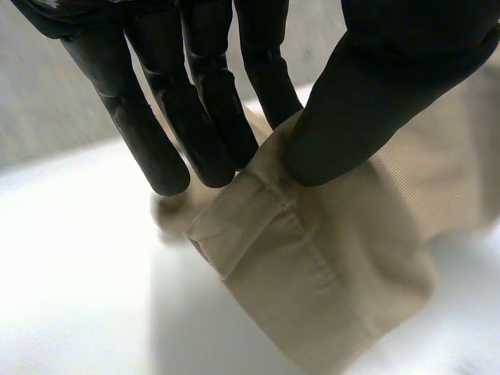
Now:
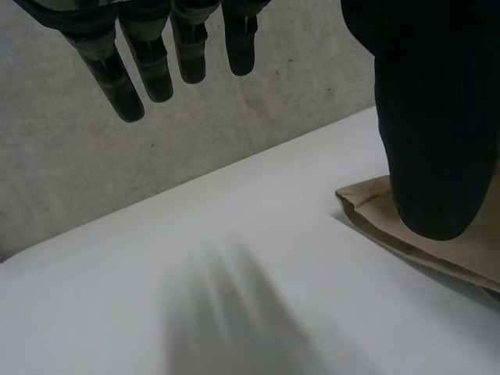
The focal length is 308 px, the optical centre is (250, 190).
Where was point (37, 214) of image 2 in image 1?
[10, 142]
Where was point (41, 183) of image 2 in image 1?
[14, 112]
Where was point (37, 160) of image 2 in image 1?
[9, 89]
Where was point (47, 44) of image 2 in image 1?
out of view
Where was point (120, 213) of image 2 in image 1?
[90, 150]
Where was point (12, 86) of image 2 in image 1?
out of view
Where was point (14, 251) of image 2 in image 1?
out of view
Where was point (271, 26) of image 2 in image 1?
out of view
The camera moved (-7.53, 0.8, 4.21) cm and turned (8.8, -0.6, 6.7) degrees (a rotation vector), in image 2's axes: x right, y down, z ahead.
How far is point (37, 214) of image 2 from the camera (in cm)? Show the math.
Match in image 1: (10, 142)
Lens distortion: small
Corrected for the turn = (10, 142) rotated by (-8.8, 0.6, -6.7) degrees = (15, 217)
Disparity in x = 15 - 37 = -22 px
Pixels from centre = 15 - 250 = -235 px
Depth = (focal length × move right - pixels from centre × move ahead) / disparity = (308 × (-7.53) - (-235) × 4.21) / (-22) = (-2319.24 - (-989.35)) / (-22) = -1329.89 / (-22) = 60.4 cm
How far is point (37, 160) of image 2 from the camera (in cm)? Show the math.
Match in image 1: (9, 89)
Lens distortion: small
Corrected for the turn = (9, 89) rotated by (-8.8, 0.6, -6.7) degrees = (14, 167)
Disparity in x = 14 - 37 = -23 px
Pixels from centre = 14 - 250 = -236 px
Depth = (focal length × move right - pixels from centre × move ahead) / disparity = (308 × (-7.53) - (-236) × 4.21) / (-23) = (-2319.24 - (-993.56)) / (-23) = -1325.68 / (-23) = 57.6 cm
